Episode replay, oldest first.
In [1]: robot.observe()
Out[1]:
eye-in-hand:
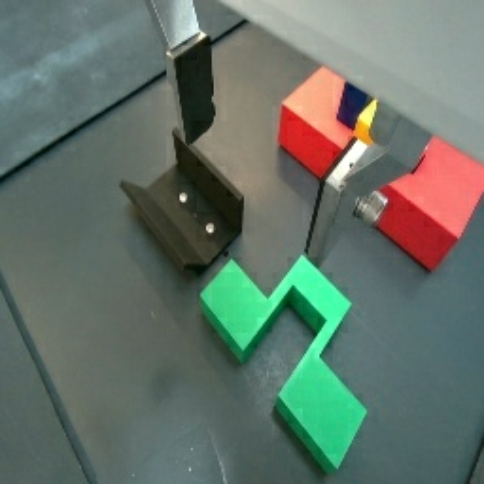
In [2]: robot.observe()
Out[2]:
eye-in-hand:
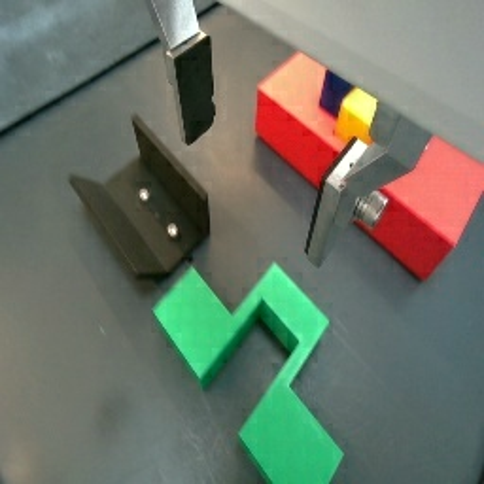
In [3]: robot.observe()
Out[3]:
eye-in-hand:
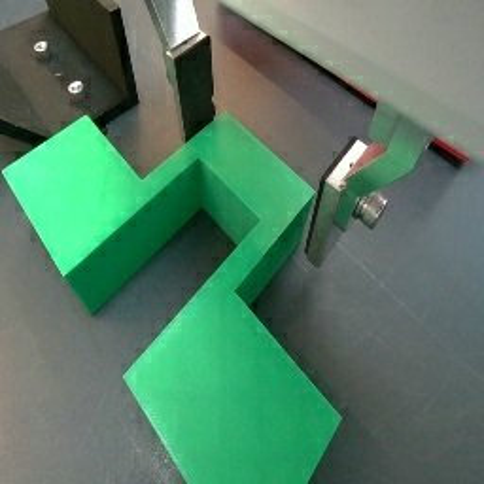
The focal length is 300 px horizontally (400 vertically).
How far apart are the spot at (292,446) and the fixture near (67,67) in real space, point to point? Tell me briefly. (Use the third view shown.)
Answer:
Close to 23.3 cm.
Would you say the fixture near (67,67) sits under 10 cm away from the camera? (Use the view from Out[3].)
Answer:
no
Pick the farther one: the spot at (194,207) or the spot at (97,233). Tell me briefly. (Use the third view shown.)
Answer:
It's the spot at (194,207).
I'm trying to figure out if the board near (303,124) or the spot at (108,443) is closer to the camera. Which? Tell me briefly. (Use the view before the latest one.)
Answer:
That's the spot at (108,443).
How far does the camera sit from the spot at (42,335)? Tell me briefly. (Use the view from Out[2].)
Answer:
That's 26.6 cm.
